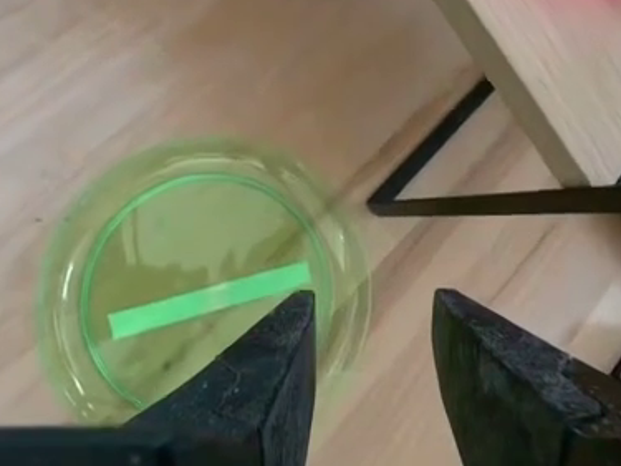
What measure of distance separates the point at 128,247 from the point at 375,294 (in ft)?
0.433

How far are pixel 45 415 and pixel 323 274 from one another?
14.5 centimetres

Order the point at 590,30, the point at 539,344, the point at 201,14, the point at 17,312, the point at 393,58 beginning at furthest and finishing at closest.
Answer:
the point at 393,58 → the point at 201,14 → the point at 17,312 → the point at 590,30 → the point at 539,344

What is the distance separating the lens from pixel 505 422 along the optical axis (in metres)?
0.072

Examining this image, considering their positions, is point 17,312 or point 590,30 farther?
point 17,312

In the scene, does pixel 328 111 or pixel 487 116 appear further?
pixel 487 116

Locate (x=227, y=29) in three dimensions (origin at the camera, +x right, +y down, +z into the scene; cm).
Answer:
(-4.1, -10.2, 26.9)

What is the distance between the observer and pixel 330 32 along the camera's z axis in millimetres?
289

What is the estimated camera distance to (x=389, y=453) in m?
0.301

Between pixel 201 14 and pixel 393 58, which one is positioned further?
pixel 393 58

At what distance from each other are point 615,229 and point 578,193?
0.778ft

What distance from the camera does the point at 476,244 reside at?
1.062ft

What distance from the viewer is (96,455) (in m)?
0.036

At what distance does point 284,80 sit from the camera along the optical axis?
280mm

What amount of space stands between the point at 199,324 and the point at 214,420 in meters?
0.210

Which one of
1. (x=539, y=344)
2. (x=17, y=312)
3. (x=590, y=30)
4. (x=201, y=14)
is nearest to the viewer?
(x=539, y=344)

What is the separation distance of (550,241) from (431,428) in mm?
143

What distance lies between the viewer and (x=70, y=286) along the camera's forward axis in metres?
0.243

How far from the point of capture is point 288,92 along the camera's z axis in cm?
28.1

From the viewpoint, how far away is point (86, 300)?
0.246 m

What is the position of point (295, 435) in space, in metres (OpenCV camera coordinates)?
(-0.002, 0.030, 0.079)

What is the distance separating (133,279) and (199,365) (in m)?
0.053

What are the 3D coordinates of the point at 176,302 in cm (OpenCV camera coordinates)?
(-6.4, 3.3, 26.0)
